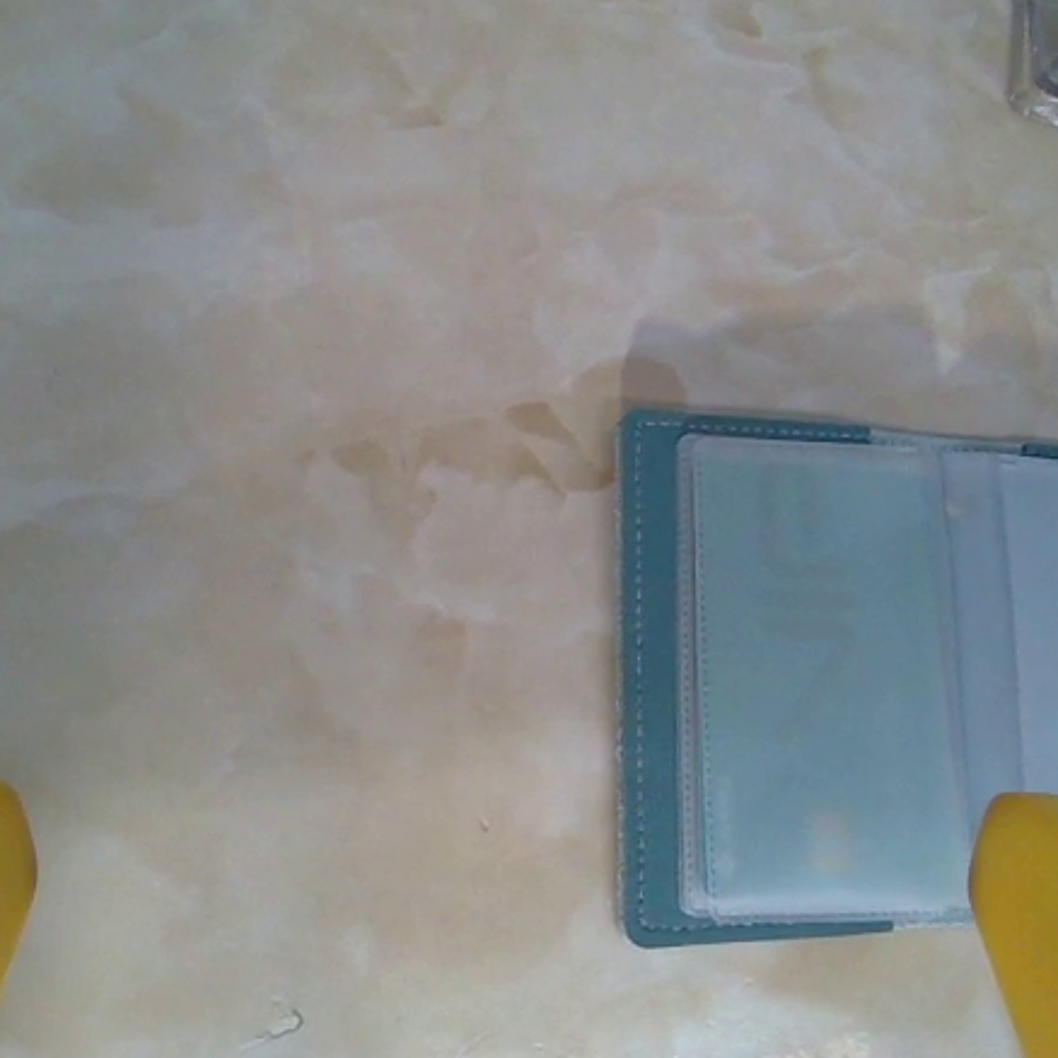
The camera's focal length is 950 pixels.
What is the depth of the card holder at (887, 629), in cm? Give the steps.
Physical span ≈ 10.1 cm
Edge pixels: (951, 440), (951, 921)
Span in pixels = 921 - 440 = 481 px
Depth = focal length × physical span / span in pixels = 950 × 10.1 / 481 = 19.9 cm
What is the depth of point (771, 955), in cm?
18.6
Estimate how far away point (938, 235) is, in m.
0.231
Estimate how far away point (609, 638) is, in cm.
19.1
